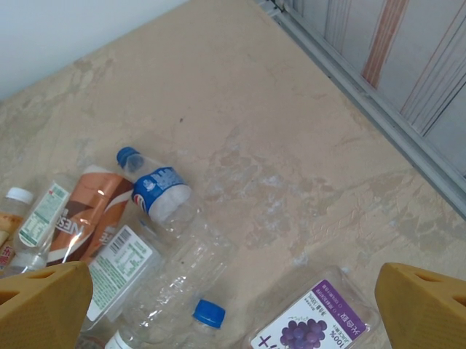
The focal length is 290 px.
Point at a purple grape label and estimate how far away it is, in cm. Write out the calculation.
Pixel: (324, 291)
Opposite edges: (331, 315), (346, 303)
Size in pixels = √((346 - 331)² + (315 - 303)²) = 19 px
Actual size ≈ 1.7 cm
Depth = focal length · actual size / size in pixels = 290 · 1.7 / 19 = 25.9 cm
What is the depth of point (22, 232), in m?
0.336
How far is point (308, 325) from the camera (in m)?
0.260
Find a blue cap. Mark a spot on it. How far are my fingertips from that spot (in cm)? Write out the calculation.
Where the fingertips would meet: pixel (233, 276), depth ≈ 9.4 cm
Blue cap: pixel (211, 314), depth ≈ 28.1 cm
Forward = object depth - fingertip depth = 28.1 - 9.4 = 18.7 cm
Right of the fingertips ≈ -2.0 cm
Down from the fingertips ≈ 10.6 cm
Distance = √(forward² + right² + down²) = √(18.7² + (-2.0)² + 10.6²) = 21.6 cm
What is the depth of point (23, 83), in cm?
54.2
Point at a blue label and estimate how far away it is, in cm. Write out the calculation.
Pixel: (151, 185)
Opposite edges: (135, 202), (175, 171)
Size in pixels = √((175 - 135)² + (202 - 171)²) = 51 px
Actual size ≈ 6.2 cm
Depth = focal length · actual size / size in pixels = 290 · 6.2 / 51 = 35.3 cm
